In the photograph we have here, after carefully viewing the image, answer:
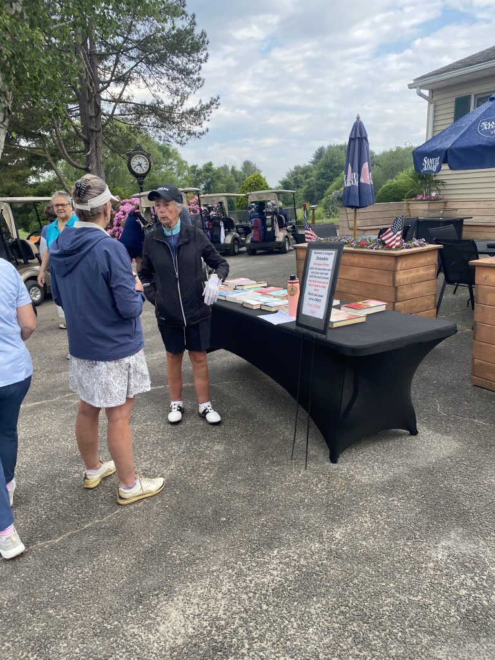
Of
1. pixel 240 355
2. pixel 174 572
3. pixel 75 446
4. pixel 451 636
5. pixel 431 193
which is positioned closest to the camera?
pixel 451 636

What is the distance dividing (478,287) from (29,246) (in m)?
9.05

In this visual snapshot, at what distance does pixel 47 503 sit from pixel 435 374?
366cm

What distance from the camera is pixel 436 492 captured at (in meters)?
2.81

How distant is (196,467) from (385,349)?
60.6 inches

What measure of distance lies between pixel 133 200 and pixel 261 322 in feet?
38.4

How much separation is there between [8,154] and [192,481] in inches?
864

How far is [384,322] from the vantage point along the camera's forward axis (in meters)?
3.32

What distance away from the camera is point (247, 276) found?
1120 centimetres

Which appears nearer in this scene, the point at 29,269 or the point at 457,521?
the point at 457,521

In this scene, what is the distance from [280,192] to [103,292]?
14.8 meters

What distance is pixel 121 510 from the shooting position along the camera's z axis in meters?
2.87

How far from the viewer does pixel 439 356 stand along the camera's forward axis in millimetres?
5145

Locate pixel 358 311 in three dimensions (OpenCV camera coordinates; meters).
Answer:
(0.84, -0.14, 3.51)

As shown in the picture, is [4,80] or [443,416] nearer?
[443,416]

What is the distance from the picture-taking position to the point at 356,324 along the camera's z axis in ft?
10.8

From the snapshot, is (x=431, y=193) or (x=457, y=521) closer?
(x=457, y=521)

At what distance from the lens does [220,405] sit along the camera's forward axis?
4.32 meters

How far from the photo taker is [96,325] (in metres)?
2.52

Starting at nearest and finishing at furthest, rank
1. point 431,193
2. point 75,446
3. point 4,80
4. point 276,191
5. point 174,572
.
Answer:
point 174,572 < point 75,446 < point 4,80 < point 431,193 < point 276,191

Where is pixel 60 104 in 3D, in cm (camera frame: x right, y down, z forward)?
(-422, -509, 1048)

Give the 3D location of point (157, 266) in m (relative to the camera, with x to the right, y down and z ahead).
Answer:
(-0.69, -0.49, 3.59)

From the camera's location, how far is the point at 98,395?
8.57 ft
